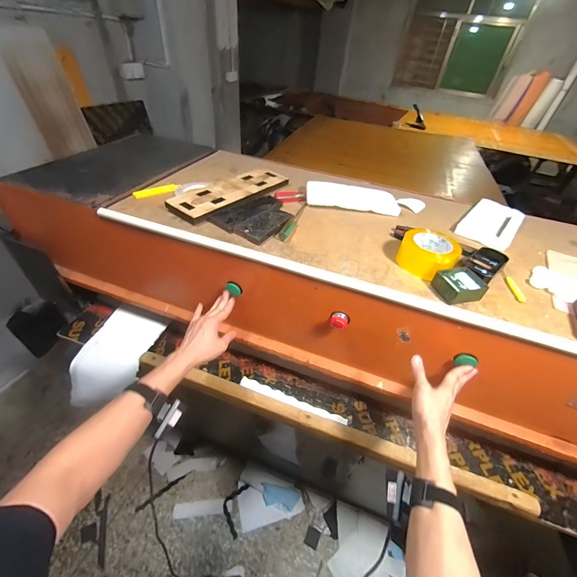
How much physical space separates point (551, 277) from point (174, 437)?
1696 millimetres

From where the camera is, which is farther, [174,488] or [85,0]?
[85,0]

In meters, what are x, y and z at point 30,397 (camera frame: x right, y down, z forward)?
(-1.455, 0.615, 1.620)

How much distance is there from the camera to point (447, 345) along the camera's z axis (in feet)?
1.94

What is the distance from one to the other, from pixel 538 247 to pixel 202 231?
33.43 inches

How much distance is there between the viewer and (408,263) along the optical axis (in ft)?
2.02

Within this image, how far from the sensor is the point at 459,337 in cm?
56.2

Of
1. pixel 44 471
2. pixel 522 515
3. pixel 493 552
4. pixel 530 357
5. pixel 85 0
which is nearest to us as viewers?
pixel 44 471

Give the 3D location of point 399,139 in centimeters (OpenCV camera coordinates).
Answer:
(90.9, -121.6, 234.9)

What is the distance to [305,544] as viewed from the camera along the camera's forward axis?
1.29 metres

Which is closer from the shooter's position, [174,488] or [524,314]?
[524,314]

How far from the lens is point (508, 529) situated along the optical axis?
4.229ft

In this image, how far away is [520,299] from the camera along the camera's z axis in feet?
1.86

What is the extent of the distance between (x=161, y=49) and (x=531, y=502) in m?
3.04

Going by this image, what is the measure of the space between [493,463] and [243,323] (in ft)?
2.34

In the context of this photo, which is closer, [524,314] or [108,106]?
[524,314]

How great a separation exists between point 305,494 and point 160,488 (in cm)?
70.7

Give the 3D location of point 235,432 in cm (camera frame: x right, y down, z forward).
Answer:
(-28.9, 77.7, 155.5)

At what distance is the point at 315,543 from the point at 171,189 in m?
1.57

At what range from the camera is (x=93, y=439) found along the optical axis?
402 millimetres

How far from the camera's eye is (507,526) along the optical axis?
129.4cm

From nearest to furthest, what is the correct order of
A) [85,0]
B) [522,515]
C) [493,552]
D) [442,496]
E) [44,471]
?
[44,471] < [442,496] < [522,515] < [493,552] < [85,0]

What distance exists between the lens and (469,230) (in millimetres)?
758
